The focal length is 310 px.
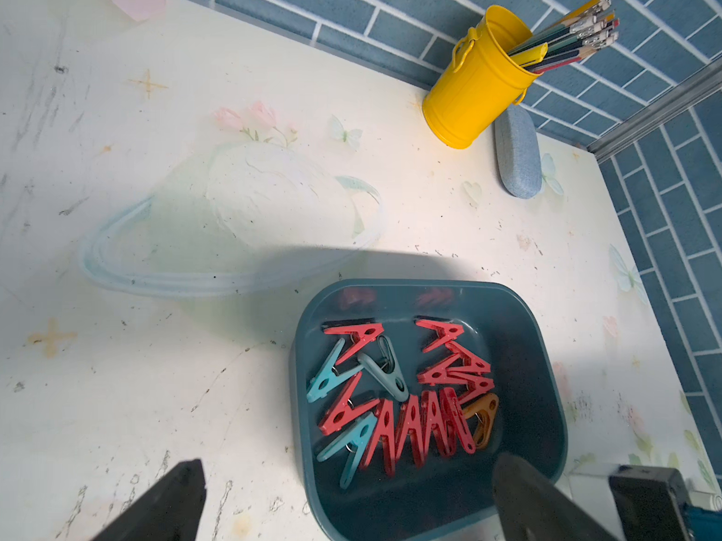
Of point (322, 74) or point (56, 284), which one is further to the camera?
point (322, 74)

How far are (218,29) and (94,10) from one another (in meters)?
0.106

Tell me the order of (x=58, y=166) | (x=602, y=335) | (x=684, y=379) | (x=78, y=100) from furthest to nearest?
(x=684, y=379), (x=602, y=335), (x=78, y=100), (x=58, y=166)

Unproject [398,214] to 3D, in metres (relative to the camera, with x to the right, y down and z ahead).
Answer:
(0.042, -0.059, 0.363)

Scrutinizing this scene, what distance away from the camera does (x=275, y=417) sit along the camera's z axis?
0.771 feet

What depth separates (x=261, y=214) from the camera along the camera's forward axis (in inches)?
11.24

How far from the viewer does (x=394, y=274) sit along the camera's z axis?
332 millimetres

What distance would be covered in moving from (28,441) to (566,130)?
853 millimetres

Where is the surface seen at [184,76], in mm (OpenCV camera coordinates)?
(-169, -172, 297)

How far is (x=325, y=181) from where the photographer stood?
33.1 cm

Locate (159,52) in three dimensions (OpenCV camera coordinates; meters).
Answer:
(-0.190, -0.192, 0.294)

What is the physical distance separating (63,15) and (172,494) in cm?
38.1

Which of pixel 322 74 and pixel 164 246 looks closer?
pixel 164 246

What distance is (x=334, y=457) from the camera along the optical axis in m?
0.242

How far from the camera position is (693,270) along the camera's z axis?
57.8 centimetres

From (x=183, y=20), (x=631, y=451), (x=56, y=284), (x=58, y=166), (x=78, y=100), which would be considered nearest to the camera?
(x=56, y=284)

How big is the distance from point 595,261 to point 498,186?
22.4 centimetres

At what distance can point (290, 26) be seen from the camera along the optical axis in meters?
0.394

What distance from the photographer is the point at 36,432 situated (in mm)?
173

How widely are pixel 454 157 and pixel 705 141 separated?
1.604 feet

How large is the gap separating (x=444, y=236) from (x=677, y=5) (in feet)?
1.526

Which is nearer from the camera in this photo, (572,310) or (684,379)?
(572,310)

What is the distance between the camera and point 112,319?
0.685 ft
